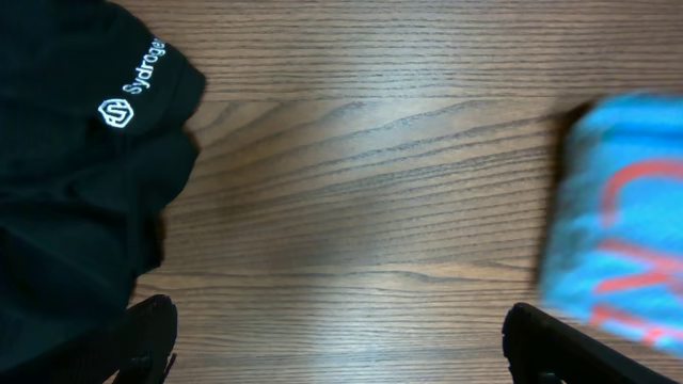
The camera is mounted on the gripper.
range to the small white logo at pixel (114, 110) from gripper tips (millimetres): 179
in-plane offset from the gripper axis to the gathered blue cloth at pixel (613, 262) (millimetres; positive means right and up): [200, -86]
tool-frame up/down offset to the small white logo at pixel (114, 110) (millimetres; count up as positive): 29
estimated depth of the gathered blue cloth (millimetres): 253
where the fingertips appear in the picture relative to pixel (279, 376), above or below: above
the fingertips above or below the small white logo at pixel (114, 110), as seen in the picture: below
